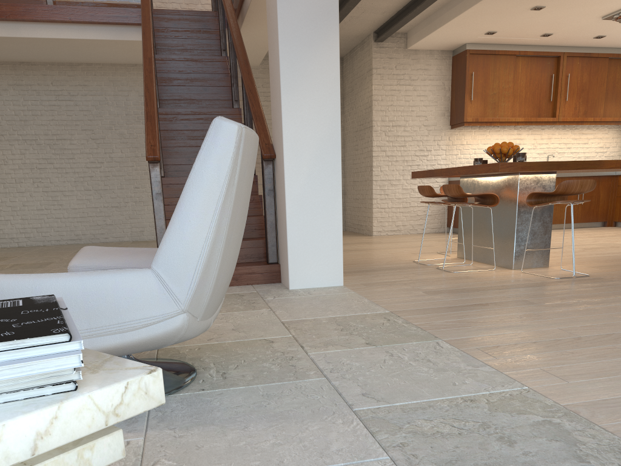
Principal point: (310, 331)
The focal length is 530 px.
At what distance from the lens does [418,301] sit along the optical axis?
3.58 m

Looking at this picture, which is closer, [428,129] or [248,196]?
[248,196]

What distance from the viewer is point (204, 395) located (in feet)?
6.64

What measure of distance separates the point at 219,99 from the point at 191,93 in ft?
1.33

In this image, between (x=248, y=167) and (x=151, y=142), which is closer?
(x=248, y=167)

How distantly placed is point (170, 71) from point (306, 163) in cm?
346

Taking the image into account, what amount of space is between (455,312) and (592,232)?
622cm

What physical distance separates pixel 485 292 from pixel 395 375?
6.37 ft

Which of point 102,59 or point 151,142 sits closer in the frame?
point 151,142

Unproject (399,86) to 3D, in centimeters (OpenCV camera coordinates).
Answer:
(138, -382, 823)

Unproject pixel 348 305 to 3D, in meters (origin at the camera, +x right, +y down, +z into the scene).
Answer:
(0.25, -0.17, 3.54)

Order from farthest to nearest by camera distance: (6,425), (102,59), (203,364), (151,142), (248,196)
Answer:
(102,59)
(151,142)
(203,364)
(248,196)
(6,425)

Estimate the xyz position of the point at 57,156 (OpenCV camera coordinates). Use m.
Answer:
(-4.19, -2.89, 8.74)

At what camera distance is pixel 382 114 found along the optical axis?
828 cm

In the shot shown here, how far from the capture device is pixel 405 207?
28.6 feet

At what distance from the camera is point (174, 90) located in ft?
20.4

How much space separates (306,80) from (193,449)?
314 centimetres

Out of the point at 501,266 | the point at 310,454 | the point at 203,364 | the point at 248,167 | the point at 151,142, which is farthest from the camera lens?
the point at 501,266

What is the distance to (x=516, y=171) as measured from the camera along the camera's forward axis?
4201 millimetres

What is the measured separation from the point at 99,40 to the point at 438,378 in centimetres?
755

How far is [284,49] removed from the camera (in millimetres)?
3753

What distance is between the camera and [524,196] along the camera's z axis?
182 inches

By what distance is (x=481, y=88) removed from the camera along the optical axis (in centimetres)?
811
